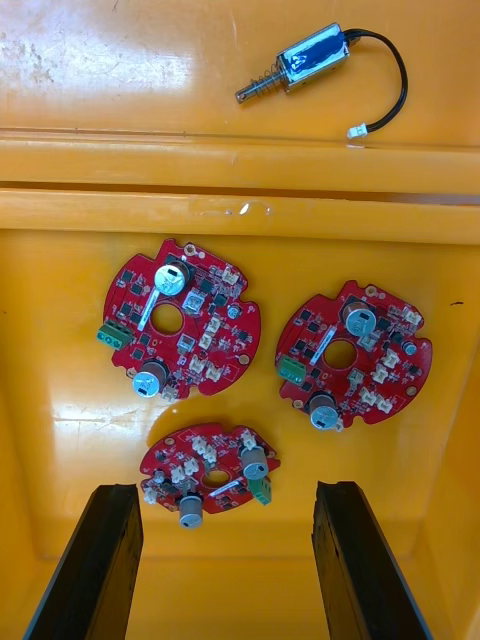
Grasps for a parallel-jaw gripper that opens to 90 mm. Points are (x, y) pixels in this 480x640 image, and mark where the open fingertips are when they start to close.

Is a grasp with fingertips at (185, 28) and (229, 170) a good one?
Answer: No

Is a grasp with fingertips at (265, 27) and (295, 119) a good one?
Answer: Yes

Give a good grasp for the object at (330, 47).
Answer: [[300, 11], [323, 103]]

